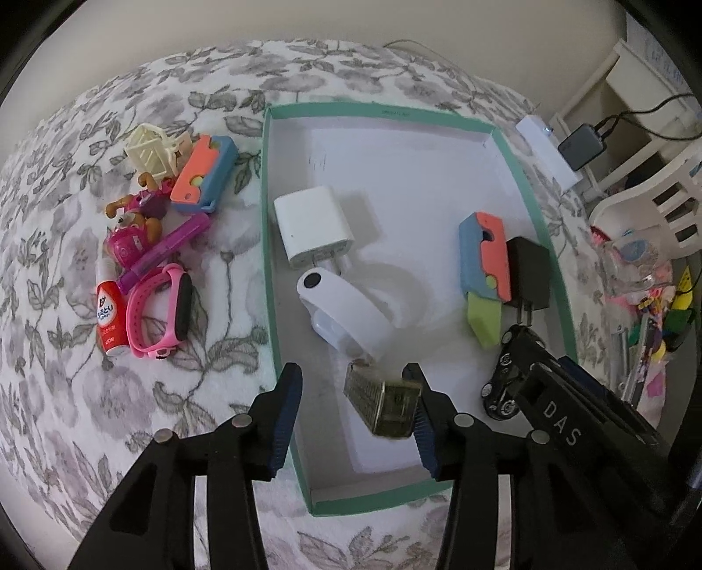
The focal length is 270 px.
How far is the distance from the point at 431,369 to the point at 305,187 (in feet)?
0.532

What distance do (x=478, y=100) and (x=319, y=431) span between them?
1.437 feet

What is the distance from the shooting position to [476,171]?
0.225 metres

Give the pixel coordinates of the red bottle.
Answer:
(108, 318)

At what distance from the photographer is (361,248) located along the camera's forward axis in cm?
18.7

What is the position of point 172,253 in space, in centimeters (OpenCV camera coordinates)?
(-12.1, -3.3, 15.4)

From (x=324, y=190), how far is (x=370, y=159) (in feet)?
0.246

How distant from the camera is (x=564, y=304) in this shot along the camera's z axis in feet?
0.589

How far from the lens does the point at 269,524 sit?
135 mm

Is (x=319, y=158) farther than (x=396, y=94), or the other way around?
(x=396, y=94)

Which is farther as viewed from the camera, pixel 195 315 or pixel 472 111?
pixel 472 111

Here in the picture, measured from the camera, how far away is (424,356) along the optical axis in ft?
0.579

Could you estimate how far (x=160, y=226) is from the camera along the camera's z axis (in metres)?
0.157

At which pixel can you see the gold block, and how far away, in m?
(382, 406), 0.085 m

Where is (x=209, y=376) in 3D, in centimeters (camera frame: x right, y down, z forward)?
(-9.2, 5.0, 15.5)

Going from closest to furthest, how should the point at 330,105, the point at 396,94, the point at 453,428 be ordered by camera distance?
the point at 453,428 → the point at 330,105 → the point at 396,94

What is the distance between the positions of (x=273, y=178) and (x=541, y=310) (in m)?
0.257

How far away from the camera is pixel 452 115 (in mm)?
204

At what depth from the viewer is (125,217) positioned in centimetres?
13.6
